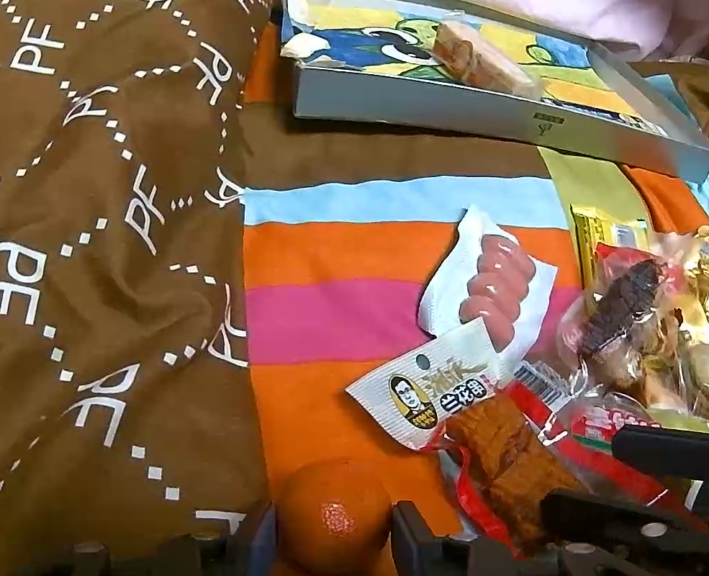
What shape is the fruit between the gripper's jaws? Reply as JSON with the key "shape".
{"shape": "round"}

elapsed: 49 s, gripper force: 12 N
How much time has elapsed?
49 seconds have elapsed.

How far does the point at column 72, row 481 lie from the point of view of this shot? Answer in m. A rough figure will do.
0.14

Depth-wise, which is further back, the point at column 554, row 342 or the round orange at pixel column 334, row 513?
point at column 554, row 342

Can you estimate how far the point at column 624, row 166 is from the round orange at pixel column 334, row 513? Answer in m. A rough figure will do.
0.36

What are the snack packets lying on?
They are lying on a colourful striped and printed fabric, like a bedspread.

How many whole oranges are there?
There is one orange.

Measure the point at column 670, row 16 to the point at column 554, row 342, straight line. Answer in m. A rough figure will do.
0.57

